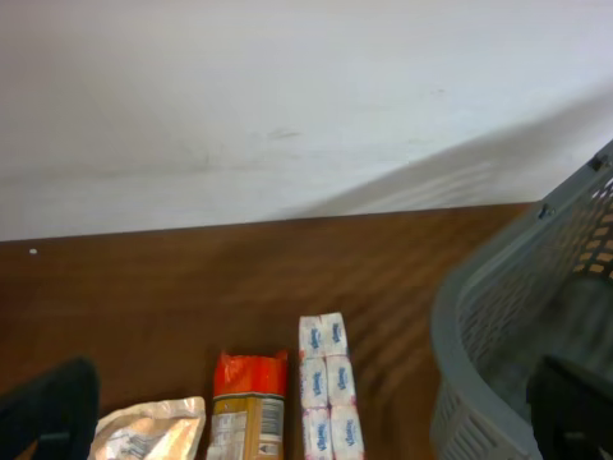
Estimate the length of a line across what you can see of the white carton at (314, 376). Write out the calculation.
Real size: about 5.2 cm
Edge pixels: (314, 358), (314, 408)
Apparent size = 408 - 358 = 50 px
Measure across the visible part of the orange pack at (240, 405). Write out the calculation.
Real size: about 7.9 cm
Edge pixels: (213, 404), (282, 407)
Apparent size = sqrt((282 - 213)^2 + (407 - 404)^2) = 69 px
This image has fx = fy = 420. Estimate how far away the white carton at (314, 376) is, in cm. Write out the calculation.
Depth = focal length * real size / apparent size = 420 * 5.2 / 50 = 43.7 cm
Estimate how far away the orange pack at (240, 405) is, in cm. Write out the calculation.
Depth = focal length * real size / apparent size = 420 * 7.9 / 69 = 48.1 cm
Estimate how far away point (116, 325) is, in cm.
57.1
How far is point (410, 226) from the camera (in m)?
0.691
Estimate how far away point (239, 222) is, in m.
0.692
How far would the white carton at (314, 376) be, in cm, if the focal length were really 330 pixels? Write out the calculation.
Depth = focal length * real size / apparent size = 330 * 5.2 / 50 = 34.3 cm
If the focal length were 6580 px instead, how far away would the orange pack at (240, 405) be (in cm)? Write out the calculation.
Depth = focal length * real size / apparent size = 6580 * 7.9 / 69 = 753.4 cm
